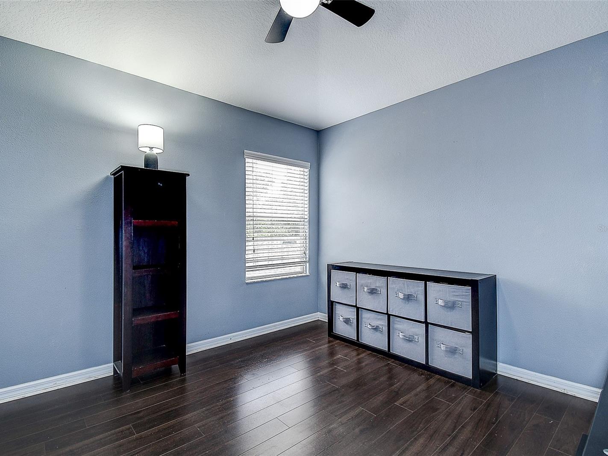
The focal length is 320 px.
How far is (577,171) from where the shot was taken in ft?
7.83

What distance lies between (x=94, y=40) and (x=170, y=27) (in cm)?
62

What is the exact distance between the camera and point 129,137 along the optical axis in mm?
2754

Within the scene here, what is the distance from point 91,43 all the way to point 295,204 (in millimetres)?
2517

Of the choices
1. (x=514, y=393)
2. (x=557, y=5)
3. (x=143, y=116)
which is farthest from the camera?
(x=143, y=116)

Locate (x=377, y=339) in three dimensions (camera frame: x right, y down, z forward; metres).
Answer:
(0.70, 1.06, 3.08)

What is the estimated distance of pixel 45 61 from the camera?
2.35 meters

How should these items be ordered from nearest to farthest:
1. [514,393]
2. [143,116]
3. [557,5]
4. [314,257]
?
[557,5] < [514,393] < [143,116] < [314,257]

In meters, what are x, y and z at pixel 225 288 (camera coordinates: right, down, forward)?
(-0.83, 0.63, 3.33)

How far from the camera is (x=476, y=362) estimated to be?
243 centimetres

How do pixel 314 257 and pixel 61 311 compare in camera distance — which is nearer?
pixel 61 311

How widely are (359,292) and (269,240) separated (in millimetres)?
1212

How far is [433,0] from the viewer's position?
1.95 metres

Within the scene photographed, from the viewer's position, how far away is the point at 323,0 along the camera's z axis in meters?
1.70

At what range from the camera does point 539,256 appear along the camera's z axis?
99.7 inches

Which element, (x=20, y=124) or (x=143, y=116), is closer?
(x=20, y=124)

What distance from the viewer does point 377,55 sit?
99.2 inches

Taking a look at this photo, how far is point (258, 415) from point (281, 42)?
2.47m

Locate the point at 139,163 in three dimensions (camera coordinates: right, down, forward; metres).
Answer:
(-1.48, -0.58, 2.83)

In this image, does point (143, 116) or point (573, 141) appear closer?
point (573, 141)

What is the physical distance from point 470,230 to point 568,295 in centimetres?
82

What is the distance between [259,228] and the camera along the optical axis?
3679 mm

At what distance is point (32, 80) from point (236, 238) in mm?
2088
